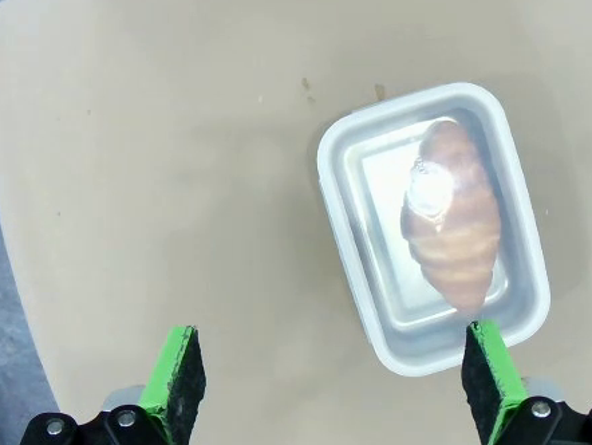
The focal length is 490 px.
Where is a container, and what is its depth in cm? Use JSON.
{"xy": [368, 149], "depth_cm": 36.8}
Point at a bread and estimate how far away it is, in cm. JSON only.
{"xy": [449, 215], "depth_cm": 33.2}
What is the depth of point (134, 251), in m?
0.39
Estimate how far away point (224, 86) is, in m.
0.38
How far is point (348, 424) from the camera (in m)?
0.40
